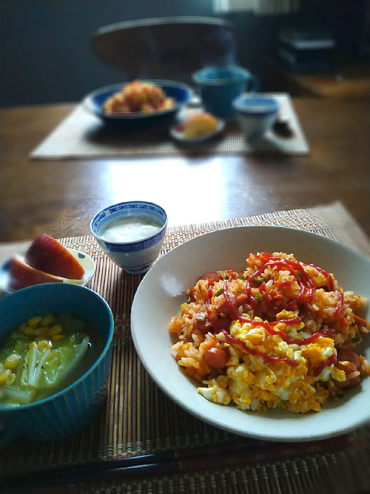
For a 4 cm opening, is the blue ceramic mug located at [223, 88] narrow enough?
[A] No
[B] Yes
[A]
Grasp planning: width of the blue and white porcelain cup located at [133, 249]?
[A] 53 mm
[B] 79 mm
[B]
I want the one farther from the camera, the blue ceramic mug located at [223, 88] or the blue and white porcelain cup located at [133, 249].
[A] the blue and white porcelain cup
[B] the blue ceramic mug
[B]
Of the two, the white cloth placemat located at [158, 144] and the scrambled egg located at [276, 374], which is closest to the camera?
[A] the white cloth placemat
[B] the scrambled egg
[B]
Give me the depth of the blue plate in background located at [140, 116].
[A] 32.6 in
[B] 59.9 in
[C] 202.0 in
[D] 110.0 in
[A]
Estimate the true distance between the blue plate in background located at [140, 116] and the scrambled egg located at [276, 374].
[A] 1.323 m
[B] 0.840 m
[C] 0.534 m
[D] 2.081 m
[C]
